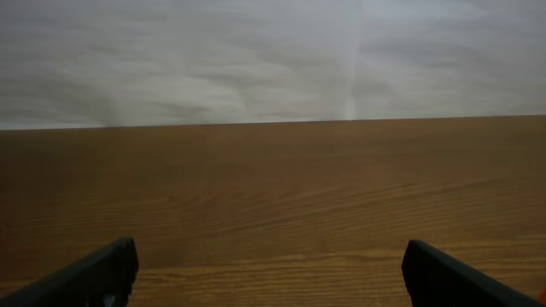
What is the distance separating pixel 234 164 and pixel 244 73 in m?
0.22

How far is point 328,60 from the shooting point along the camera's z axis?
591 mm

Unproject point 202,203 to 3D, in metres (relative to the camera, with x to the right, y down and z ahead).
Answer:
(-0.090, 0.069, 0.388)

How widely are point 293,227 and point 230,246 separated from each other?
0.272ft

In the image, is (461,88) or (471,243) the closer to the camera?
(471,243)

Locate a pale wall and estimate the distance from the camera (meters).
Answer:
(273,51), 0.571 meters

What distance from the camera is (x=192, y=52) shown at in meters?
0.56

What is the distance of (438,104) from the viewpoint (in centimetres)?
67.1

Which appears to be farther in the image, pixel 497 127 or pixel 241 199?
pixel 497 127

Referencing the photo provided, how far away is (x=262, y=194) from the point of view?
1.338 ft

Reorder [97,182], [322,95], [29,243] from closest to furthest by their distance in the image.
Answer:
1. [29,243]
2. [97,182]
3. [322,95]

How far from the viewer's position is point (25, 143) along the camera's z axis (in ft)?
1.75

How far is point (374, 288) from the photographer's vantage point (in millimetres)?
276

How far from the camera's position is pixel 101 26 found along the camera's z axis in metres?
0.51

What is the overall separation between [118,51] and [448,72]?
0.72 metres

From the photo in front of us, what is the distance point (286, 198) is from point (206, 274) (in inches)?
6.24

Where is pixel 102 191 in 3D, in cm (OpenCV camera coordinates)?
(-24.3, 5.5, 40.7)

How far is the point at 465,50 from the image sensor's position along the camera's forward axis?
61.0cm
